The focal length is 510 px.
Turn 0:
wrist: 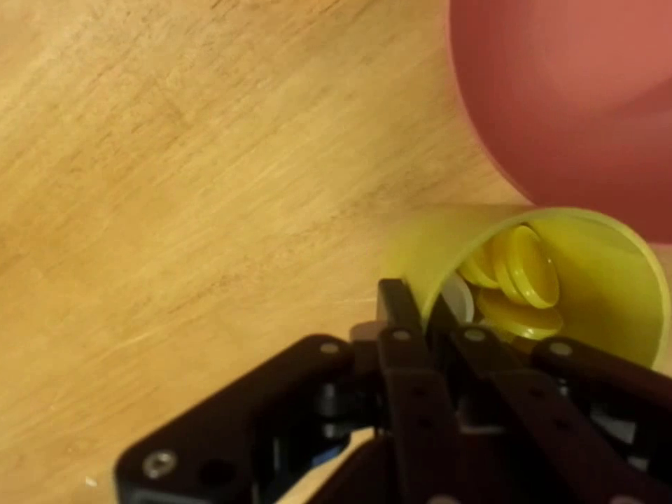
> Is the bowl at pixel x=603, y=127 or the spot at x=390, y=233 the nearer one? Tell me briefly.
The bowl at pixel x=603, y=127, I think.
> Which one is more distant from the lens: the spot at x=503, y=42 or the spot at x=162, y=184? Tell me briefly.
Farther: the spot at x=162, y=184
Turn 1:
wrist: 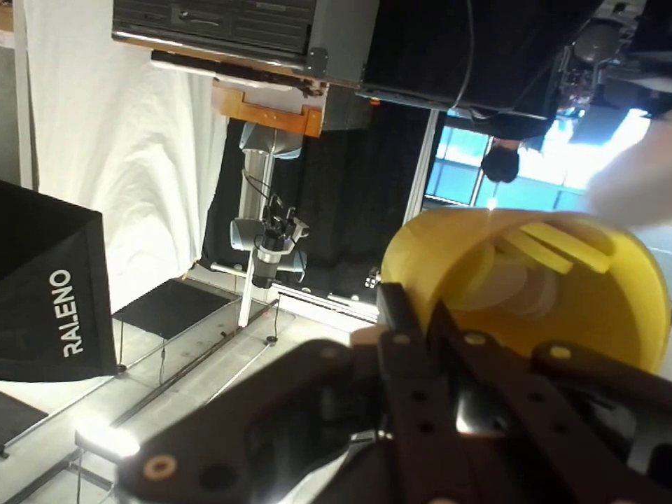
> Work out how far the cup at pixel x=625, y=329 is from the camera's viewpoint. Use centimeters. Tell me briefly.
Looks like 17.4 cm.
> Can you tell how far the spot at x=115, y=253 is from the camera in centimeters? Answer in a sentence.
It's about 221.0 cm away.
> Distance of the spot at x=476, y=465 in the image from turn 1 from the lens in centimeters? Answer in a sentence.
I'd say 8.8 cm.
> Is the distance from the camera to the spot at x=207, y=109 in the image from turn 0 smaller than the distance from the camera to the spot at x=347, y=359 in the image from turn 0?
no
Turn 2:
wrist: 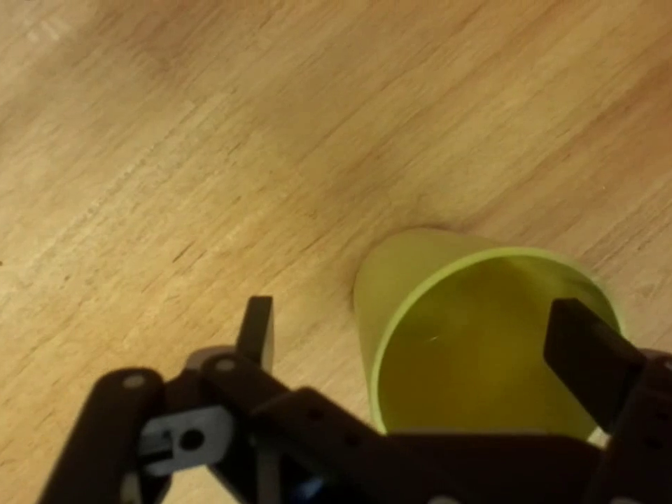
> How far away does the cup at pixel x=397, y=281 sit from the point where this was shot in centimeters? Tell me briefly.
Around 17.2 cm.
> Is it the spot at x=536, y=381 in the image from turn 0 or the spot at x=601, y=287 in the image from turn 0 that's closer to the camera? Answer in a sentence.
The spot at x=536, y=381 in the image from turn 0 is closer.
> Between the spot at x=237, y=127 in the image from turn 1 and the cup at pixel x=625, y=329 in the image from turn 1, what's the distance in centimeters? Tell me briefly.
Straight line: 265.7 cm.
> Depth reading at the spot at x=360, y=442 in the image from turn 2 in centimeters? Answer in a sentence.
The depth is 8.5 cm.
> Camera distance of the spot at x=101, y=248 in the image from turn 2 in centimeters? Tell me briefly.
Close to 20.4 cm.
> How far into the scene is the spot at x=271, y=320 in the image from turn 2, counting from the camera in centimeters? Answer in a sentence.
The spot at x=271, y=320 in the image from turn 2 sits about 14.1 cm away.
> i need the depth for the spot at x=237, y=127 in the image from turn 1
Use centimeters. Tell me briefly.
Roughly 266.9 cm from the viewpoint.
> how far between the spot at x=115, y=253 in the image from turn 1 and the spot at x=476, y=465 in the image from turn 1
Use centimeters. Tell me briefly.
Roughly 234.3 cm in a straight line.
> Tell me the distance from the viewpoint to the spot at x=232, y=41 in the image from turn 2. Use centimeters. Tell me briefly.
Maybe 19.3 cm.
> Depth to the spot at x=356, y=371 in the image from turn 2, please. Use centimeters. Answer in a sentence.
It's roughly 23.6 cm from the lens.
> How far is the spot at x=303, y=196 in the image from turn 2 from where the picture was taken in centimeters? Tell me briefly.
Approximately 21.2 cm.
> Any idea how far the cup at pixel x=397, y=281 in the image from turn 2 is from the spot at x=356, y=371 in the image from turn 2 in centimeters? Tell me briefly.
approx 7.9 cm
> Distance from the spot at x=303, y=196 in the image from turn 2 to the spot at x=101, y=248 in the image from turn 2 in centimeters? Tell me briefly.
About 8.5 cm.
